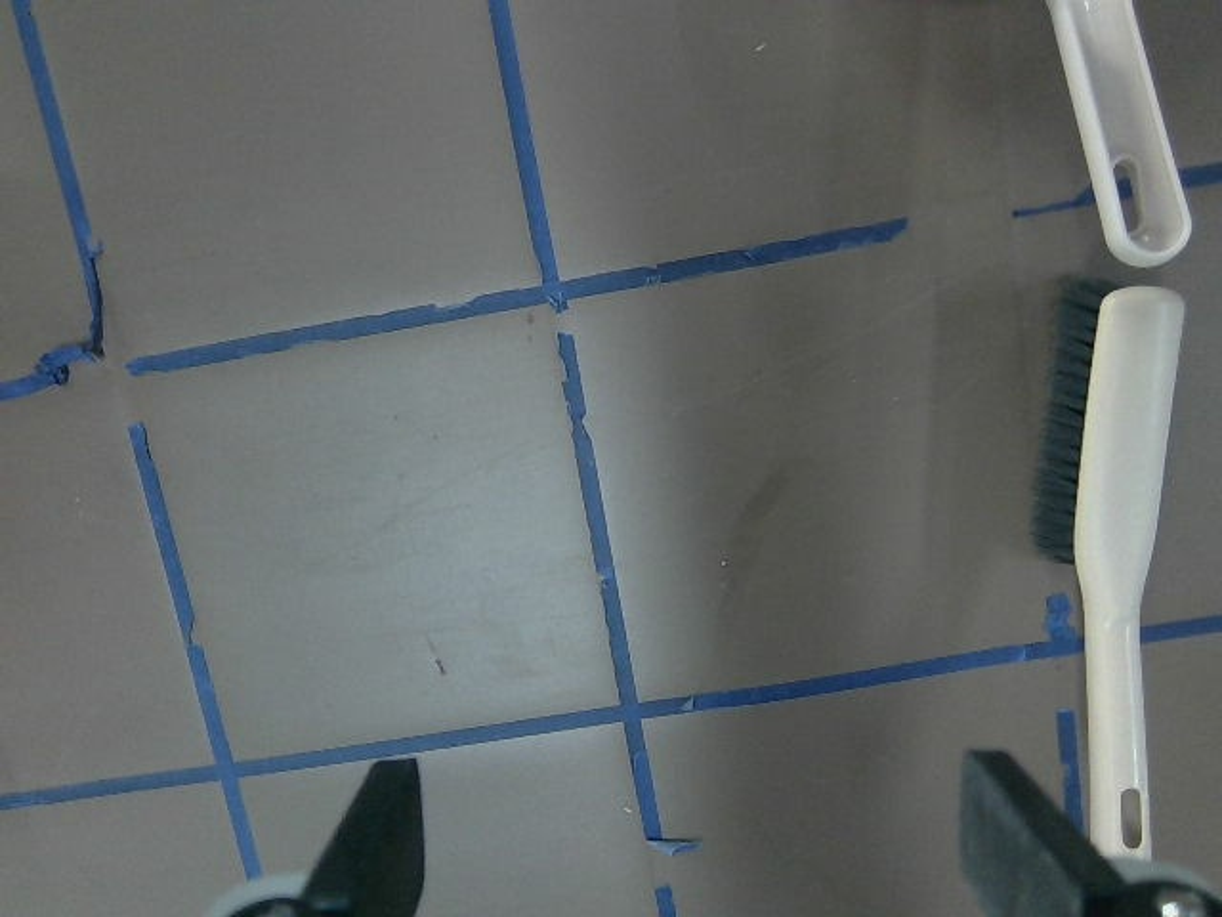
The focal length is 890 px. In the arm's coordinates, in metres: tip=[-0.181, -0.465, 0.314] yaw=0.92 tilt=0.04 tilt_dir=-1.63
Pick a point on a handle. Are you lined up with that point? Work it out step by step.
Handle: pixel (1121, 128)
Going straight down, the gripper lands at: (661, 488)
Gap right in the image ≈ 0.191 m
Gap up in the image ≈ 0.162 m
Image right, in the arm's axes = (cos(yaw), sin(yaw)) = (cos(0.92), sin(0.92)) = (0.606, 0.796)
Image up, in the arm's axes = (-sin(yaw), cos(yaw)) = (-0.796, 0.606)
Move = gap right * image right + gap up * image up = 0.191 * (0.606, 0.796) + 0.162 * (-0.796, 0.606) = (-0.013, 0.250) m
New position = tip + move = (-0.181, -0.465) + (-0.013, 0.250) = (-0.194, -0.215) m
Length of the move = sqrt((-0.013)^2 + 0.250^2) = 0.250 m
Lined up (within 0.02 m)? 0.250 >= 0.02, so no
